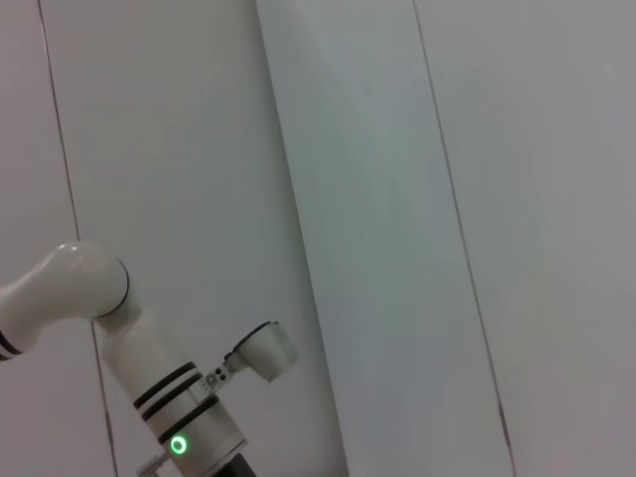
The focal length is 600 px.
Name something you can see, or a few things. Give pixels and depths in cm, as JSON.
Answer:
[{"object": "pale wall", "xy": [397, 199], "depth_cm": 83.5}]

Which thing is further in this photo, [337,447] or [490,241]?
[337,447]

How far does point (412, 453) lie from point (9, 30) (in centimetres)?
86.1

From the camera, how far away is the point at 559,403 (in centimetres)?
65.0

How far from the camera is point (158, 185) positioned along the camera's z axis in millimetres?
981

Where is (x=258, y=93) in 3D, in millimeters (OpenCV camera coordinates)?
(-120, -267, 1099)

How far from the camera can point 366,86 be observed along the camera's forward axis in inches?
33.90

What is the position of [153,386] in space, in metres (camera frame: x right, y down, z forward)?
(-0.143, 0.121, 0.505)

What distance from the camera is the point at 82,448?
87.7 centimetres

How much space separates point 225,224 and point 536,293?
55.7 centimetres

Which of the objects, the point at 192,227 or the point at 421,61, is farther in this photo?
the point at 192,227

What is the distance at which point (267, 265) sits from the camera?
1065 mm

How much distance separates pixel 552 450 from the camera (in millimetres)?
666

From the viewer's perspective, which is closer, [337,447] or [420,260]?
[420,260]

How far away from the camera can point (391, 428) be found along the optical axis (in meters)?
0.92

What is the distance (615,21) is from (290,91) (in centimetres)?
60.7

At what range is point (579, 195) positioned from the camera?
593mm

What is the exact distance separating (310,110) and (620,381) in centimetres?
62.6
